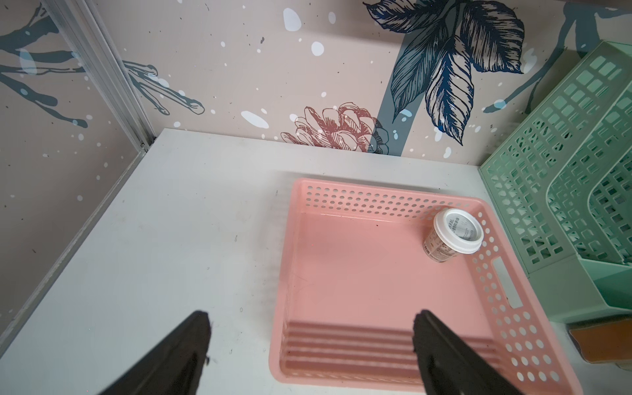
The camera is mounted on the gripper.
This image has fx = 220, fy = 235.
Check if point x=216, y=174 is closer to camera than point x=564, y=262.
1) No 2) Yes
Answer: 1) No
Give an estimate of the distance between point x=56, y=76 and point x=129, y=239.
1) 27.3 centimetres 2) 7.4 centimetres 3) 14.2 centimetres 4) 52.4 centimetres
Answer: 1) 27.3 centimetres
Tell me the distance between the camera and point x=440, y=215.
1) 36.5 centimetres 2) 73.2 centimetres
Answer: 1) 36.5 centimetres
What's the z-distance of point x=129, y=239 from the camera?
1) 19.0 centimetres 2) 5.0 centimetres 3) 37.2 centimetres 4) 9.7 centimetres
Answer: 3) 37.2 centimetres
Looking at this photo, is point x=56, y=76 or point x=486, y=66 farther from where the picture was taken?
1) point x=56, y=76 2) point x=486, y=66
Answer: 2) point x=486, y=66
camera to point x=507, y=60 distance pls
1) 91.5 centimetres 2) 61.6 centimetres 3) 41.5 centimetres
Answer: 3) 41.5 centimetres
